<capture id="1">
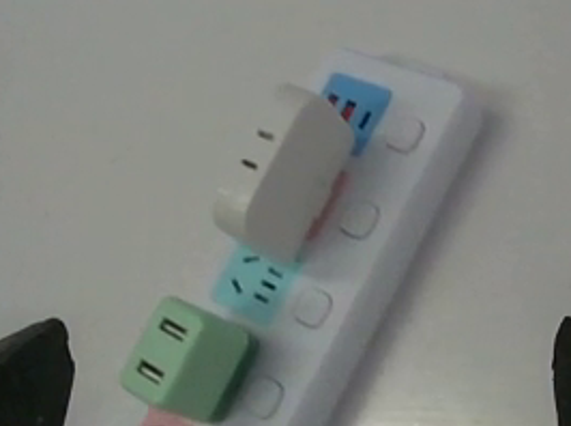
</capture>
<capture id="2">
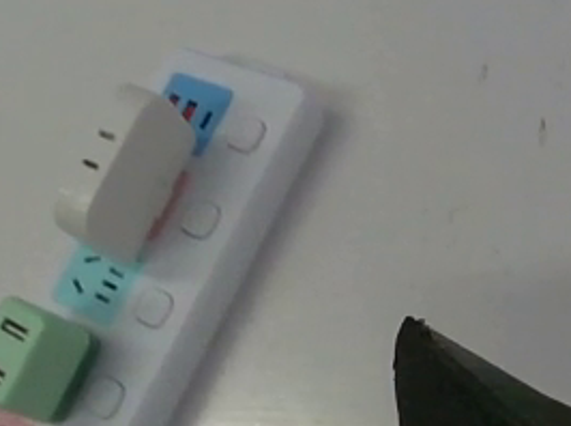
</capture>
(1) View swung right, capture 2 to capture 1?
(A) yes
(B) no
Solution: B
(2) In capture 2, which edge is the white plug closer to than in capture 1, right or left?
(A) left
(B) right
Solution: A
